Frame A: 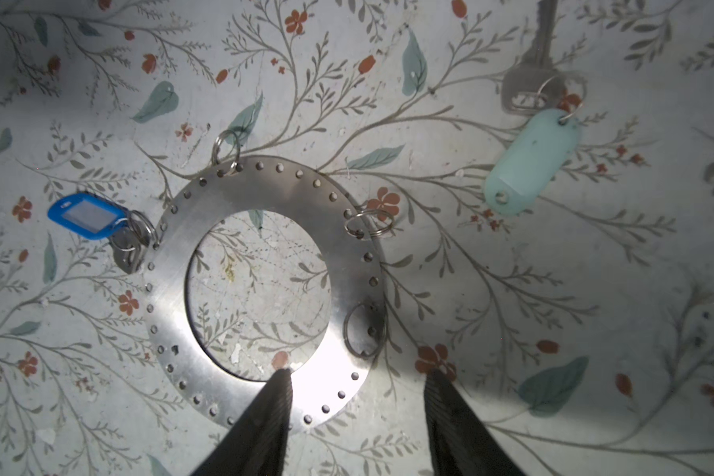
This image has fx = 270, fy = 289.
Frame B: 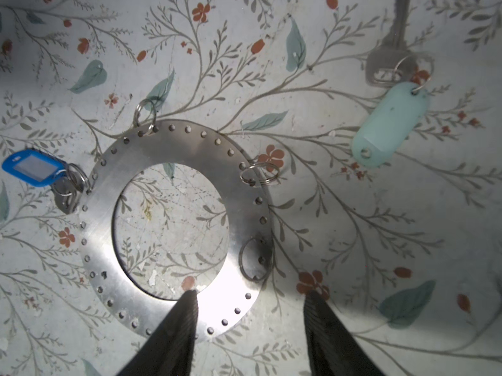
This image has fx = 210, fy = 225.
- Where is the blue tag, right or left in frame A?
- Left.
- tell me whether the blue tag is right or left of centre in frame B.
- Left.
